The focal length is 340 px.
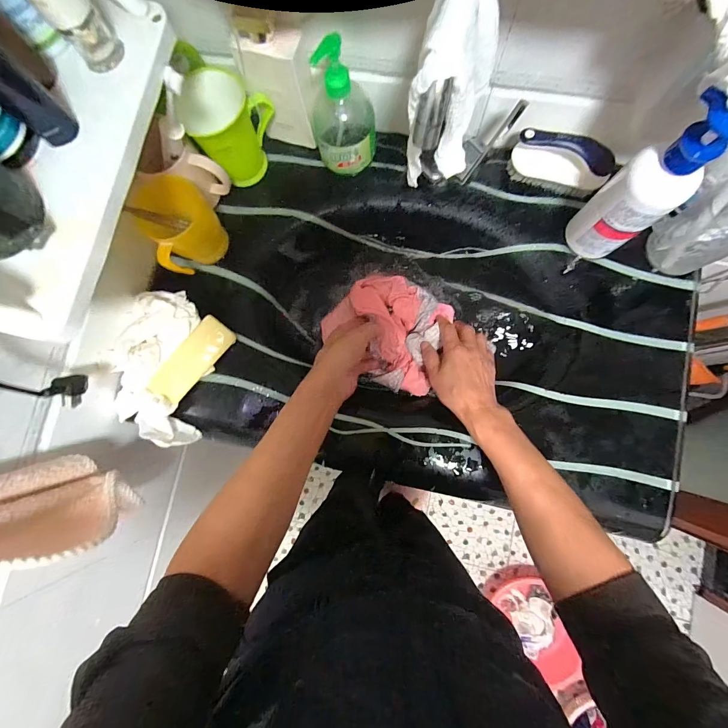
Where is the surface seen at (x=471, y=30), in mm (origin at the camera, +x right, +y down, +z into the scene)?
(85, -262, 267)

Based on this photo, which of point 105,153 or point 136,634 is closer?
point 136,634

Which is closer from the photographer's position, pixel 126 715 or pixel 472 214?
pixel 126 715

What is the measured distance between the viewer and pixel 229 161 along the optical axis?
1.557 ft

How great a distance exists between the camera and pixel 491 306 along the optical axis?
519 mm

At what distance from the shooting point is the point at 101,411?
1.580 ft

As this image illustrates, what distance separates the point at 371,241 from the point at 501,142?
23.4 centimetres

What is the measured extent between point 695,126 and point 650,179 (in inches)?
1.93

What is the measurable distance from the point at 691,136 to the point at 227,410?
0.61 meters

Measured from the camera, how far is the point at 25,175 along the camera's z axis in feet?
0.96

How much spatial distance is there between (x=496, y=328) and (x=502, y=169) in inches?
9.27

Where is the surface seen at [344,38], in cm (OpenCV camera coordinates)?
(-2.4, -39.4, 41.1)

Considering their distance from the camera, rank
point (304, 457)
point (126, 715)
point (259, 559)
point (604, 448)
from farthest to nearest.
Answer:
point (604, 448) → point (304, 457) → point (259, 559) → point (126, 715)

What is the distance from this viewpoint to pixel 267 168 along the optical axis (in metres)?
0.54

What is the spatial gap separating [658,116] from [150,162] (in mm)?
586

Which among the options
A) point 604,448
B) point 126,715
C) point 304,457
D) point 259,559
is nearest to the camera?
point 126,715

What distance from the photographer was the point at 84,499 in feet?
1.30

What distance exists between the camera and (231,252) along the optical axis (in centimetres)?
53.1

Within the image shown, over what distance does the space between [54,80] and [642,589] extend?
2.314ft

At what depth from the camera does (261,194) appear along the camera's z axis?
0.54m

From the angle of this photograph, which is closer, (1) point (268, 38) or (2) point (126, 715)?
(2) point (126, 715)

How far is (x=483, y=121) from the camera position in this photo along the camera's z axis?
47.8 centimetres

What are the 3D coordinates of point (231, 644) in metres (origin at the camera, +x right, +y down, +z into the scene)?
(-0.110, 0.233, 0.281)
